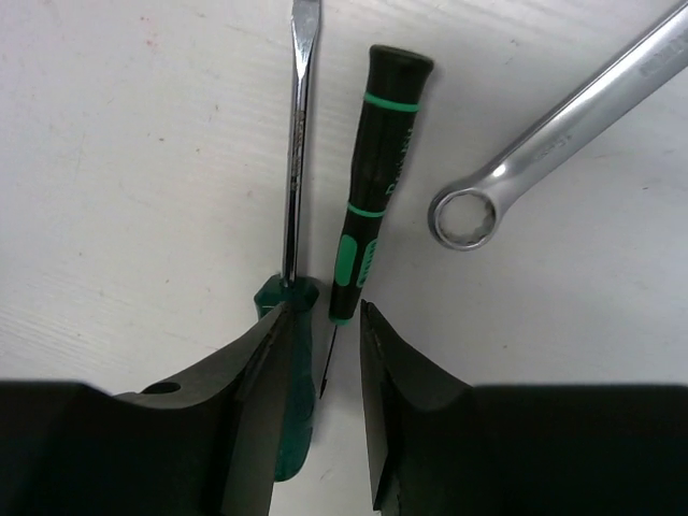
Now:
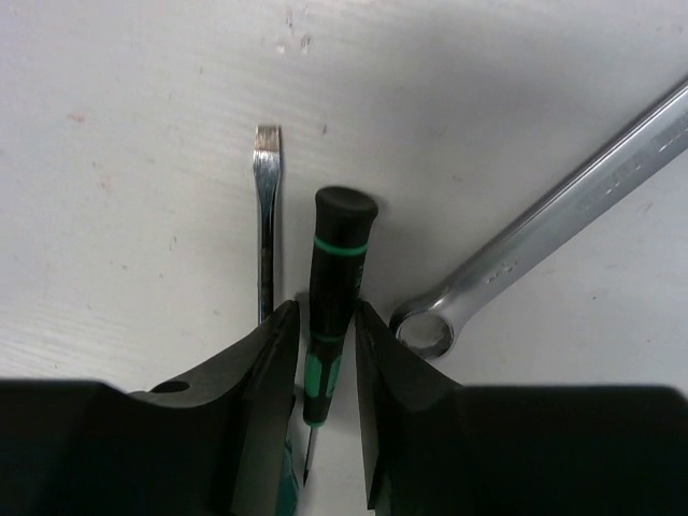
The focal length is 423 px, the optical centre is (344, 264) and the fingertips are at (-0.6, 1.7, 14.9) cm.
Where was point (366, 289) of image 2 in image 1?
[409, 167]
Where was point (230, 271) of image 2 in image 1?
[265, 143]
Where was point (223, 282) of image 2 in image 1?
[256, 155]
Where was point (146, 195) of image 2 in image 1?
[192, 55]
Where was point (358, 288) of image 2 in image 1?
[404, 156]
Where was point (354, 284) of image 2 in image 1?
[400, 148]
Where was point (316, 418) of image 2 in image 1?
[342, 314]
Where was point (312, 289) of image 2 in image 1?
[356, 152]
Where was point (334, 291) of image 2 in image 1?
[380, 155]
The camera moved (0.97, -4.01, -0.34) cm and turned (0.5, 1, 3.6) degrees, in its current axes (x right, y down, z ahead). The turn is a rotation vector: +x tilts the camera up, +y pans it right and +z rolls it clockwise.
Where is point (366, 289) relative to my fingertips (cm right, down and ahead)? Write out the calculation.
Same point in image 1: (409, 167)
Lens distortion: small
With the camera's turn undone = (409, 167) rotated by (-0.5, -1, -3.6) degrees = (395, 167)
Parallax in y = 167 - 289 = -122 px
Pixels from centre = 167 - 264 = -97 px
Depth = (focal length · move down - pixels from centre · move ahead) / parallax = (423 · (-4.01) - (-97) · (-0.34)) / (-122) = (-1696.23 - 32.98) / (-122) = -1729.21 / (-122) = 14.2 cm
Right of the camera = (x - centre x) · depth / focal length = (366 - 344) · 14.2 / 423 = 0.7 cm
Down from the camera = (y - centre y) · depth / focal length = (289 - 264) · 14.2 / 423 = 0.8 cm
Offset = (right, down, depth) - fingertips = (0.7, 0.8, 14.2) - (-0.6, 1.7, 14.9) = (1.3, -0.9, -0.7) cm
If I closed now, would that point be between the fingertips? maybe
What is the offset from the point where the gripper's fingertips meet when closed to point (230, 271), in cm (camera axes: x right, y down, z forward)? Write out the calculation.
Same point in image 1: (265, 143)
Lens distortion: small
With the camera's turn undone = (265, 143) rotated by (-0.5, -1, -3.6) degrees = (250, 152)
Parallax in y = 152 - 271 = -119 px
Pixels from centre = 152 - 264 = -112 px
Depth = (focal length · move down - pixels from centre · move ahead) / parallax = (423 · (-4.01) - (-112) · (-0.34)) / (-119) = (-1696.23 - 38.08) / (-119) = -1734.31 / (-119) = 14.6 cm
Right of the camera = (x - centre x) · depth / focal length = (230 - 344) · 14.6 / 423 = -3.9 cm
Down from the camera = (y - centre y) · depth / focal length = (271 - 264) · 14.6 / 423 = 0.2 cm
Offset = (right, down, depth) - fingertips = (-3.9, 0.2, 14.6) - (-0.6, 1.7, 14.9) = (-3.3, -1.5, -0.3) cm
If I closed now, would that point be between the fingertips? maybe
